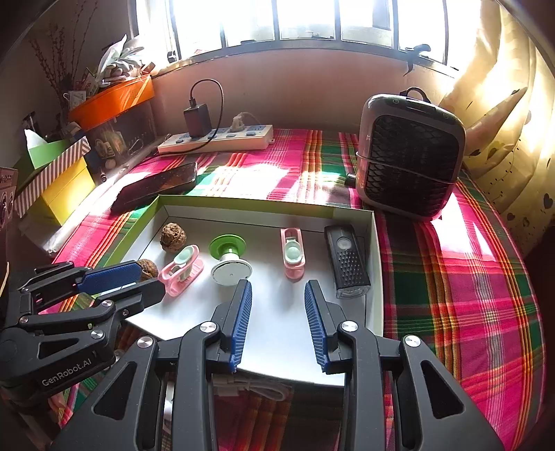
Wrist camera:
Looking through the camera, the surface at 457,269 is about 0.164 meters away.
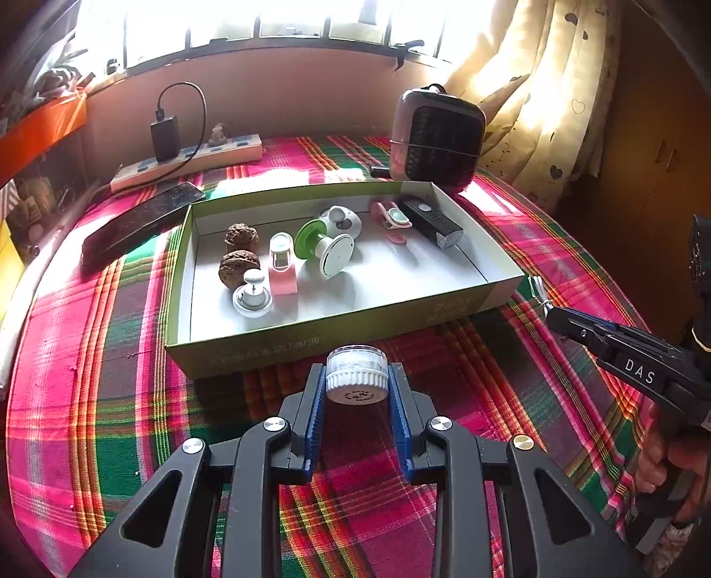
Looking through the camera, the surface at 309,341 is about 0.141 meters away.
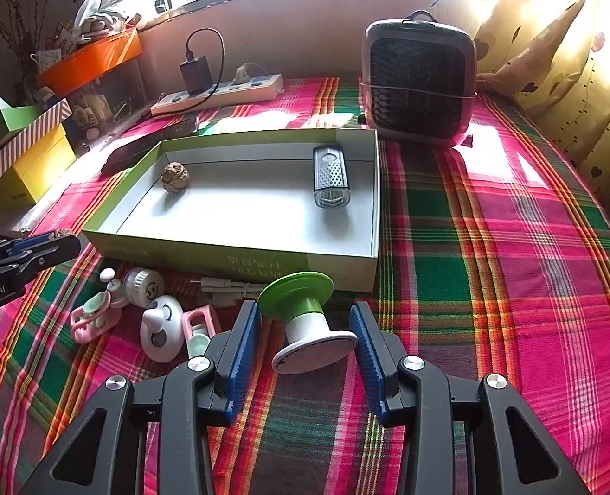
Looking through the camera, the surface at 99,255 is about 0.226 meters away.
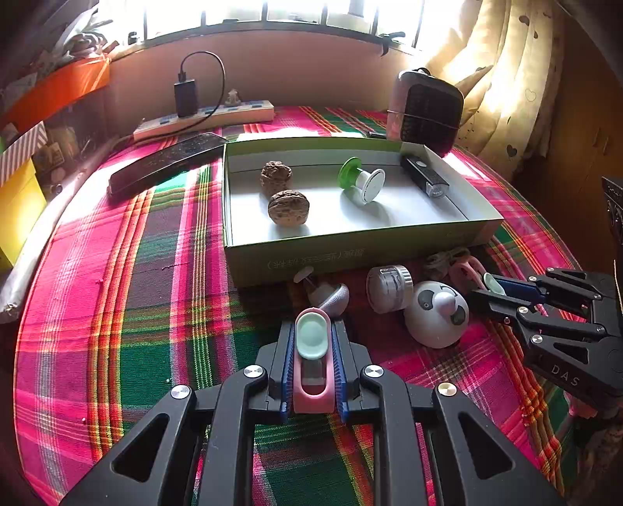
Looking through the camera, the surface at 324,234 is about 0.125 meters away.
